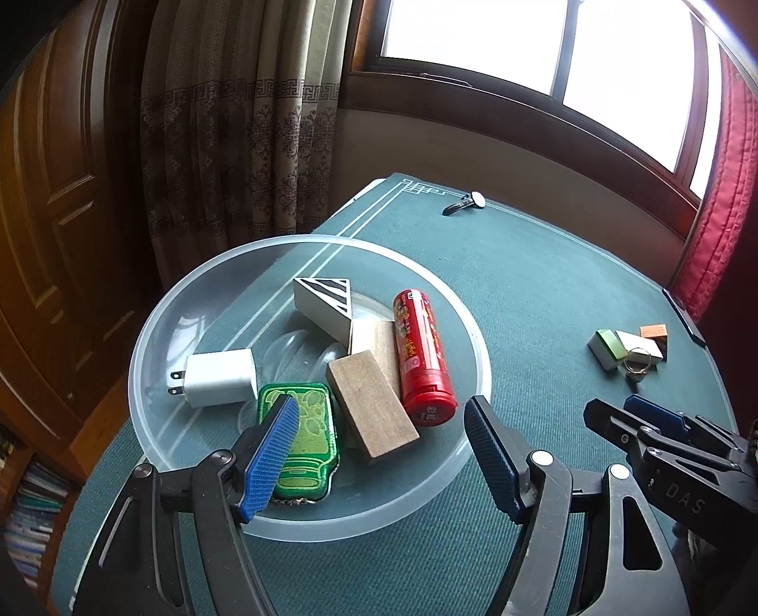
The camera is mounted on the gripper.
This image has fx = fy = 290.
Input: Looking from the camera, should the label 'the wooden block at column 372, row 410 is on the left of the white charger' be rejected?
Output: yes
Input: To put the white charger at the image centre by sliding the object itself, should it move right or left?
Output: right
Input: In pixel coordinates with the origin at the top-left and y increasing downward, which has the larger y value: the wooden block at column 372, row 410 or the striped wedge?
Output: the wooden block
